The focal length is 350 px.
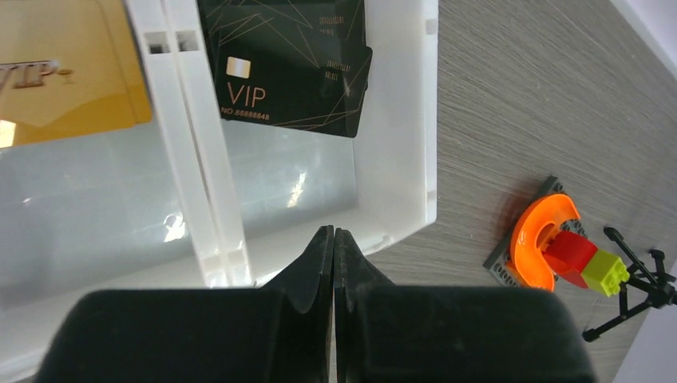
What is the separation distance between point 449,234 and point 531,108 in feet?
0.485

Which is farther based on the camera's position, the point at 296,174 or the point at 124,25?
the point at 296,174

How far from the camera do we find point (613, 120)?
0.408m

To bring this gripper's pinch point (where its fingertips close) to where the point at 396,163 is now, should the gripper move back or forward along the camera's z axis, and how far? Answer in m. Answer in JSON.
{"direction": "forward", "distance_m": 0.061}

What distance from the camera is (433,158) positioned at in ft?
0.630

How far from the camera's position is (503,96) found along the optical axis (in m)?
0.313

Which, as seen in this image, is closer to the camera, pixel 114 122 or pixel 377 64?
pixel 114 122

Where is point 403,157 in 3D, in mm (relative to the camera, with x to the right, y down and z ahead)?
(38, -20, 203)

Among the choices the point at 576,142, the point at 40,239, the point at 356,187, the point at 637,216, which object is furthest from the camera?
the point at 637,216

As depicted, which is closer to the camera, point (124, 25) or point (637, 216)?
point (124, 25)

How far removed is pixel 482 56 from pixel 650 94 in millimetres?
305

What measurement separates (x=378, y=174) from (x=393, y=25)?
91 mm

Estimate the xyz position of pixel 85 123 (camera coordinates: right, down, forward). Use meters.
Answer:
(-0.113, -0.031, 0.153)

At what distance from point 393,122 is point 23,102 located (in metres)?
0.174

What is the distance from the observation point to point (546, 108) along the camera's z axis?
0.346 metres

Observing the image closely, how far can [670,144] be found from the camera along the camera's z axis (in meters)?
0.493

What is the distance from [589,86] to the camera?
368 millimetres

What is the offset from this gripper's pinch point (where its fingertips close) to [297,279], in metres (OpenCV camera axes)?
(-0.007, 0.004, -0.061)

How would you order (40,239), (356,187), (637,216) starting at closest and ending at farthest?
1. (40,239)
2. (356,187)
3. (637,216)

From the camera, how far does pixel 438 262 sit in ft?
1.102

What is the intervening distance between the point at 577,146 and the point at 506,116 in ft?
0.443

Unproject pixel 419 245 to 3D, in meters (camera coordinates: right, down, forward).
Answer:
(0.075, 0.049, 0.317)

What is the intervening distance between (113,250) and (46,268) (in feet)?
0.107

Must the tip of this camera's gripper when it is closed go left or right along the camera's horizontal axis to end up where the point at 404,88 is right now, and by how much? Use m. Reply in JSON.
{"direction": "right", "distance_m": 0.039}

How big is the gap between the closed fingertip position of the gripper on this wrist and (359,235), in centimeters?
8.7

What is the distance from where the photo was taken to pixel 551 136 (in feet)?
1.186

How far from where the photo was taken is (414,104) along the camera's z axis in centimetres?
18.4
